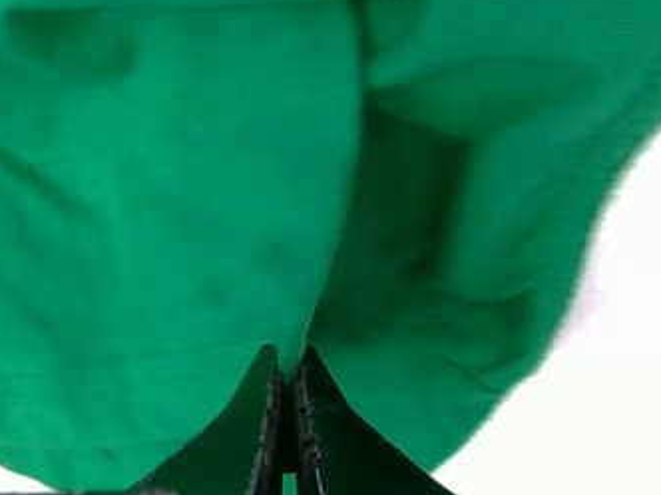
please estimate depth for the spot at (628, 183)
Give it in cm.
16.0 centimetres

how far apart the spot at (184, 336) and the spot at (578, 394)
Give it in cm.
9.4 centimetres

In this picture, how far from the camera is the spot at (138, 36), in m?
0.167 metres

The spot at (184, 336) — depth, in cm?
19.1 centimetres

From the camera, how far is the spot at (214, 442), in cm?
9.8 centimetres

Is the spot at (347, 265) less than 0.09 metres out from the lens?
no

